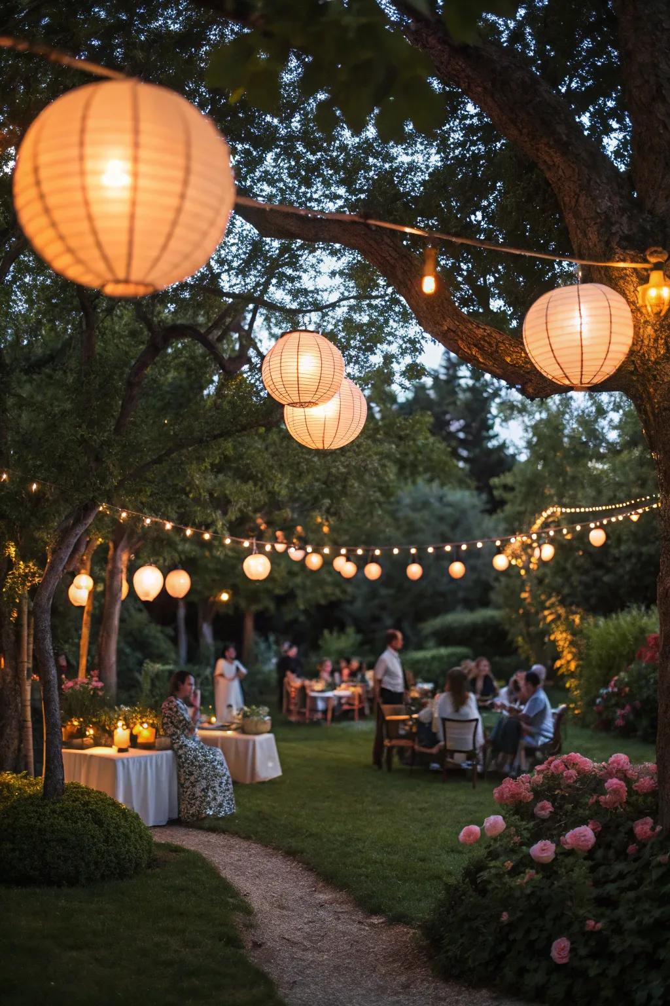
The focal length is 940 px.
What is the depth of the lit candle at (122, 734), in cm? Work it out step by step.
Opposite edges: (121, 720), (121, 752)
Physical size ≈ 32.2 cm
Apparent size = 752 - 720 = 32 px
Distance = focal length × physical size / apparent size = 940 × 32.2 / 32 = 945.9 cm
